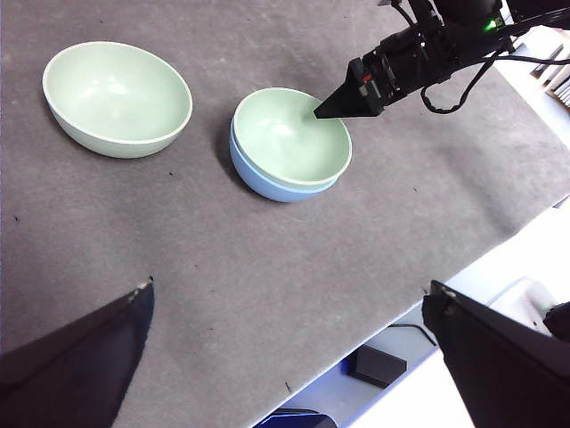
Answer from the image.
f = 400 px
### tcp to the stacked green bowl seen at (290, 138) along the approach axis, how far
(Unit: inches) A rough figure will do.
16 in ahead.

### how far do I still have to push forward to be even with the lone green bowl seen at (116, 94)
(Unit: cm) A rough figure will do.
That'd be 36 cm.

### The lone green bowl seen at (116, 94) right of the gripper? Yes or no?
no

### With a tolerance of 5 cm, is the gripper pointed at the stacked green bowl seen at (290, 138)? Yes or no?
yes

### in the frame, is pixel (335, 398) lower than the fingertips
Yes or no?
Yes.

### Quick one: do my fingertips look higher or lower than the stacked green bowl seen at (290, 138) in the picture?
The fingertips are lower in the picture.

